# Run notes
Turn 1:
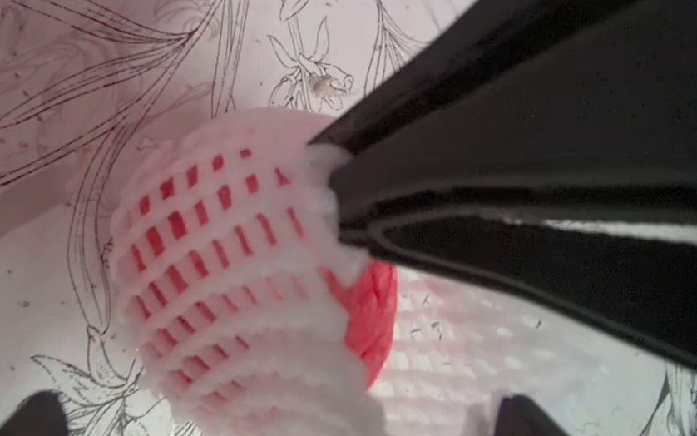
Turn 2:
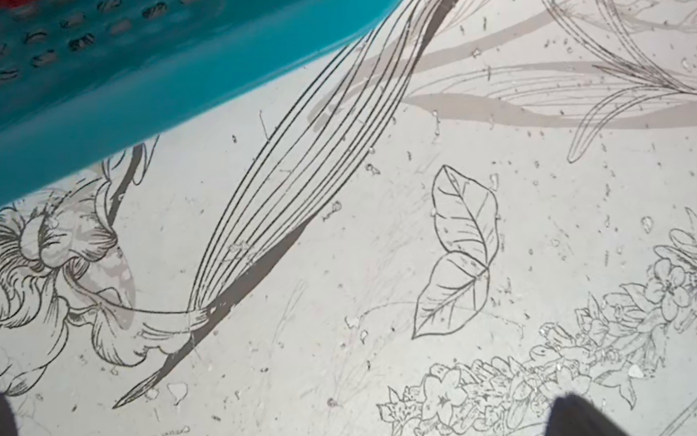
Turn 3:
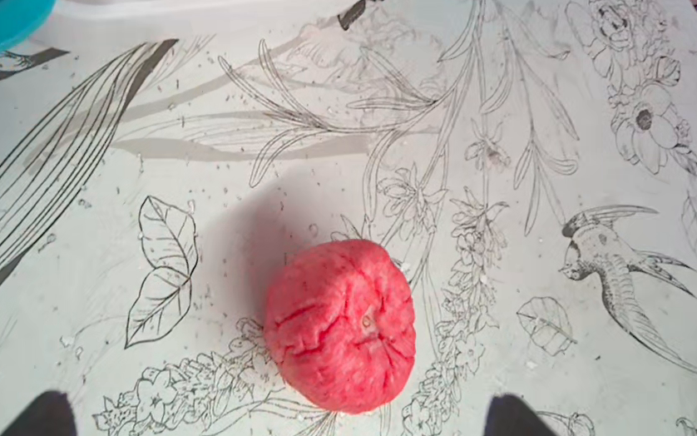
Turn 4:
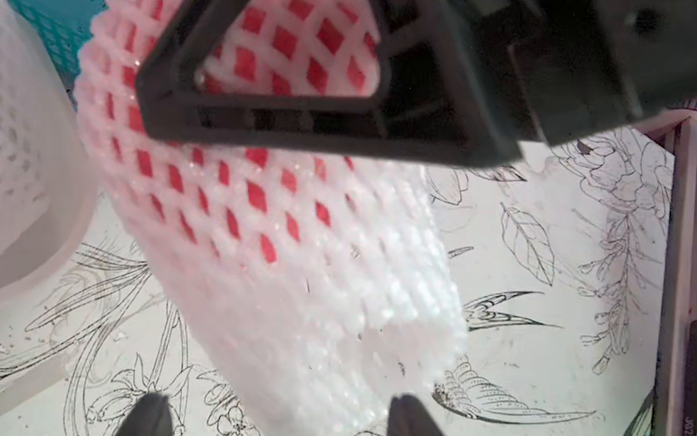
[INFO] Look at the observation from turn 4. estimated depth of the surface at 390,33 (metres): 0.084
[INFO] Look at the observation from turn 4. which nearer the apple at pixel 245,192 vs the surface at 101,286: apple at pixel 245,192
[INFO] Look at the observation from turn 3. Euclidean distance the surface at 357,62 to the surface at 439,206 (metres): 0.100
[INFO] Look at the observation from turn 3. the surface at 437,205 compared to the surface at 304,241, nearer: surface at 304,241
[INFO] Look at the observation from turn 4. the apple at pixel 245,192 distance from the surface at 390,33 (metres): 0.051
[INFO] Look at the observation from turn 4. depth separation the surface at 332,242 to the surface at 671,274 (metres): 0.348
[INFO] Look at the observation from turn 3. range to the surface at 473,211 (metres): 0.380
